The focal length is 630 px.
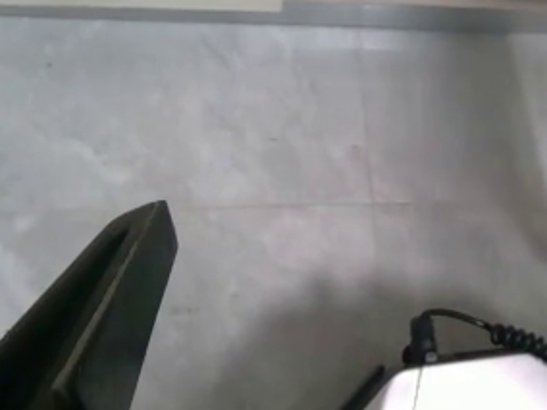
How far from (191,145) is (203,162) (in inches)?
1.12

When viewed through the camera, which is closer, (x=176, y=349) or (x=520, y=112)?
(x=176, y=349)

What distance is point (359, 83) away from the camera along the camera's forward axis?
0.92 metres

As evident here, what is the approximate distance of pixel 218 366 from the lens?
2.613 feet

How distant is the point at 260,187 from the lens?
2.843 ft

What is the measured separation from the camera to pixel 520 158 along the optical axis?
0.90 m

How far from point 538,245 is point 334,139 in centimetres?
33.3

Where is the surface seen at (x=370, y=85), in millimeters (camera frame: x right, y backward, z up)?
(143, -918, 173)

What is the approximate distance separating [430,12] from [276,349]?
495 mm

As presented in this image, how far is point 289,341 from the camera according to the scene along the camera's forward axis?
810mm

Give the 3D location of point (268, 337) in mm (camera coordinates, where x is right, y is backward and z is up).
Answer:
(-5, -810, -172)

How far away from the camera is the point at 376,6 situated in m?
0.82

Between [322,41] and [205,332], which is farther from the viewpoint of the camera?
[322,41]

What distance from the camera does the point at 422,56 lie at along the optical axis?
3.076 ft

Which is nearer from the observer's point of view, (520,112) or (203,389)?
(203,389)

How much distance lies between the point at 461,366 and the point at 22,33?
713 mm

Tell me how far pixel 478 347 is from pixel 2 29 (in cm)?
73.2

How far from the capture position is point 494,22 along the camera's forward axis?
2.910 feet

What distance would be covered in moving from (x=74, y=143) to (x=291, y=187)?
0.29 m

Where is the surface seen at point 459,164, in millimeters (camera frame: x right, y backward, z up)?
(271, -895, 59)

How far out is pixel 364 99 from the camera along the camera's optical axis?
0.91 metres
